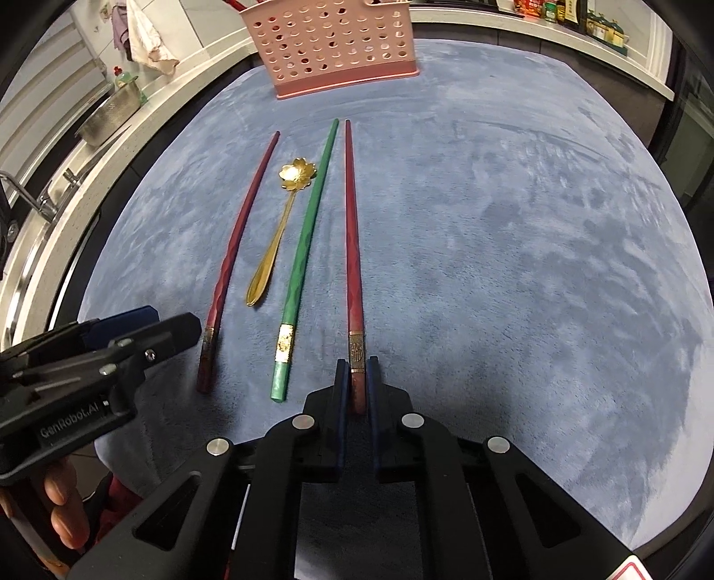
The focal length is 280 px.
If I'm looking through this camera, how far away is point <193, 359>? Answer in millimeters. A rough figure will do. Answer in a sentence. The depth is 152 mm.
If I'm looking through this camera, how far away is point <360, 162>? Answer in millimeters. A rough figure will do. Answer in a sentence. The depth is 191 mm.
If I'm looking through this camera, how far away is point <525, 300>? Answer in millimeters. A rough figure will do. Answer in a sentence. The depth is 125 mm.
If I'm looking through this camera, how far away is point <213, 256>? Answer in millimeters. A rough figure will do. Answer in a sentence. The depth is 183 mm.
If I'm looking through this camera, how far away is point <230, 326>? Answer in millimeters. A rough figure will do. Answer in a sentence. The depth is 155 mm.
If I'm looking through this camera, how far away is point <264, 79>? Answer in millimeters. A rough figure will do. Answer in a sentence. The depth is 355 mm.
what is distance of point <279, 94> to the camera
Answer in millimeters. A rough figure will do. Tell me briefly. 280 mm from the camera.
